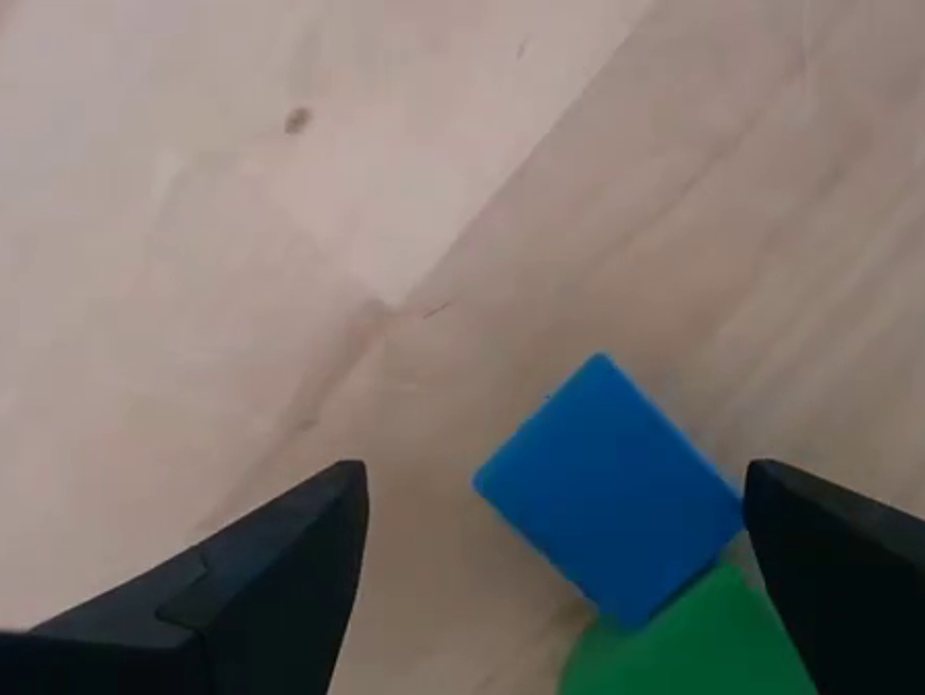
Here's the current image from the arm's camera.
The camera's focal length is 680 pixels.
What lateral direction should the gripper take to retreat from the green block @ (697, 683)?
left
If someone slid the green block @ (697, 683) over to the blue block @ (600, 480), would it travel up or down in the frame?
up
